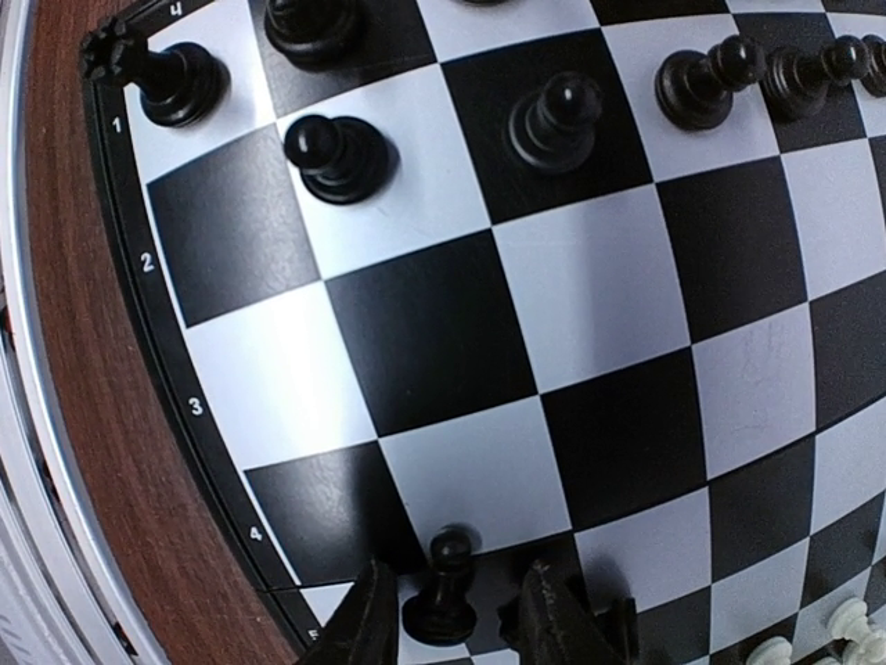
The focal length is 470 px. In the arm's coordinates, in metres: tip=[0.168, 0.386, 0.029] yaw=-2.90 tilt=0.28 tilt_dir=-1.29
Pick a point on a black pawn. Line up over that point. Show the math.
Black pawn: at (443, 599)
Spot straight below the gripper: (457, 580)
Offset right in the picture: about -0.004 m
Offset up in the picture: about -0.002 m
Picture right, in the arm's axes = (cos(yaw), sin(yaw)) = (cos(-2.90), sin(-2.90)) = (-0.971, -0.239)
Picture up, in the arm's axes = (-sin(yaw), cos(yaw)) = (0.239, -0.971)
Move = offset right * picture right + offset up * picture up = -0.004 * (-0.971, -0.239) + (-0.002) * (0.239, -0.971) = (0.003, 0.003) m
New position = tip + move = (0.168, 0.386) + (0.003, 0.003) = (0.171, 0.389) m
Length of the move = sqrt(0.003^2 + 0.003^2) = 0.004 m
Lined up before the move (within 0.02 m)? 0.004 < 0.02, so yes
